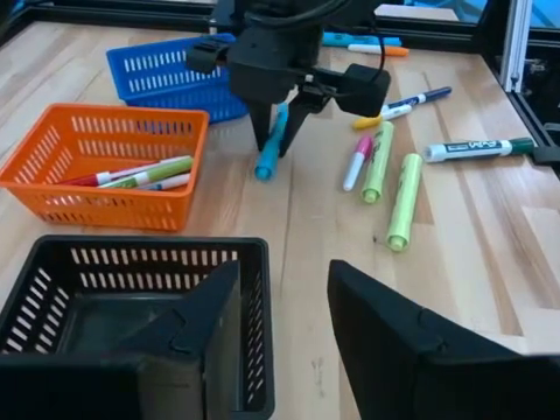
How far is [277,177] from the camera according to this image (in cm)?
37.6

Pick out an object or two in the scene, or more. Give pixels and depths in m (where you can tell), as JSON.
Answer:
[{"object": "black tray", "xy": [120, 305], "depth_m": 0.267}, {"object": "orange tray", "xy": [104, 163]}]

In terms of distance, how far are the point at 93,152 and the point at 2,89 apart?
206 mm

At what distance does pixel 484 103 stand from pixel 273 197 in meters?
0.329

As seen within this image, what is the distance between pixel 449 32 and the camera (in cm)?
61.2

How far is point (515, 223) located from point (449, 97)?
21.7 centimetres

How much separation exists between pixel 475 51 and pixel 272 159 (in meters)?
0.426

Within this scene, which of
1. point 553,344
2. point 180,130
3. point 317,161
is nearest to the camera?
point 553,344

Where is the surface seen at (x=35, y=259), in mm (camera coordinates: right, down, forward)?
(-156, 32, 229)

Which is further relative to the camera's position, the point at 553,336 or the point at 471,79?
the point at 471,79

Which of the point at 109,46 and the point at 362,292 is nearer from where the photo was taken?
the point at 362,292

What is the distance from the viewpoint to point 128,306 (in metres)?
0.267

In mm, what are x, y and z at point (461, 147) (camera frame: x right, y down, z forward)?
(186, -64, 403)

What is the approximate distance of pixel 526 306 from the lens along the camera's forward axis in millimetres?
299

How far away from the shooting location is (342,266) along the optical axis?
0.103m

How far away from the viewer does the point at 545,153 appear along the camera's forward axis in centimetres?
42.0

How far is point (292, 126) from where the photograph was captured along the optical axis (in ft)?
1.175

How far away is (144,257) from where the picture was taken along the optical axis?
250 millimetres
